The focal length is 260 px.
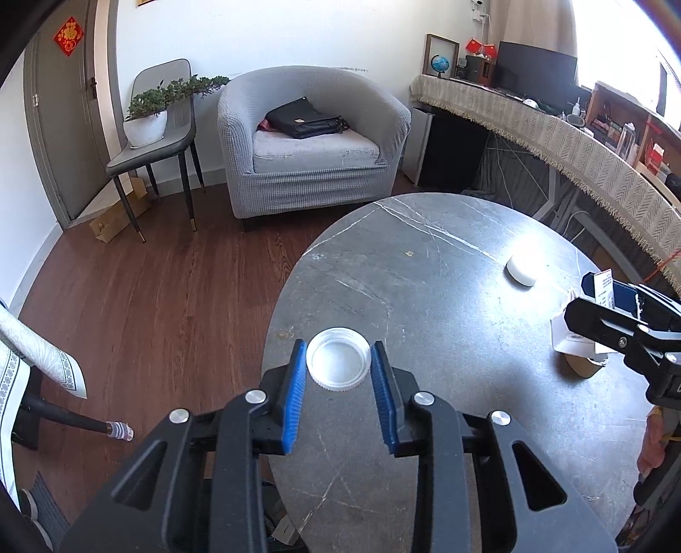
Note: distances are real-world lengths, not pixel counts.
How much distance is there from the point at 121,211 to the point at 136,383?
3.408 ft

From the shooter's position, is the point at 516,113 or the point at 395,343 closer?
the point at 395,343

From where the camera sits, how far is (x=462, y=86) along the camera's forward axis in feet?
2.957

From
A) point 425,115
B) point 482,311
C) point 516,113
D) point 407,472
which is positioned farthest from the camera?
point 425,115

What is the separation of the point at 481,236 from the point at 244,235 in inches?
38.48

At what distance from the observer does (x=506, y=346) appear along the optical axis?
170 millimetres

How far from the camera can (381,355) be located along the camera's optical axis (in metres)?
0.106

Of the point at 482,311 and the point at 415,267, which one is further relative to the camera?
the point at 415,267

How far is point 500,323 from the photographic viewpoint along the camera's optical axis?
18.6 cm

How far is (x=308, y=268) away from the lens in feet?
0.700

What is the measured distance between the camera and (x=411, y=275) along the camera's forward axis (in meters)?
0.216

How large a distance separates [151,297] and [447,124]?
166.3 centimetres

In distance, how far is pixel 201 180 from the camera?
4.139 ft

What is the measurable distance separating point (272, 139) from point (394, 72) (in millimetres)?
918

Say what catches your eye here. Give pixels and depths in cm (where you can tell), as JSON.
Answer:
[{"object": "clear plastic lid", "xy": [339, 360]}, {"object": "grey marble table", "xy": [426, 264], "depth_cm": 22.7}]

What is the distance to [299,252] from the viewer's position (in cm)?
100.2

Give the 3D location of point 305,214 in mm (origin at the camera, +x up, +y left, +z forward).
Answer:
(312, 151, 1181)

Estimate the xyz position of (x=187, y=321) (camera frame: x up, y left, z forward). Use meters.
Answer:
(-0.131, 0.494, 0.749)
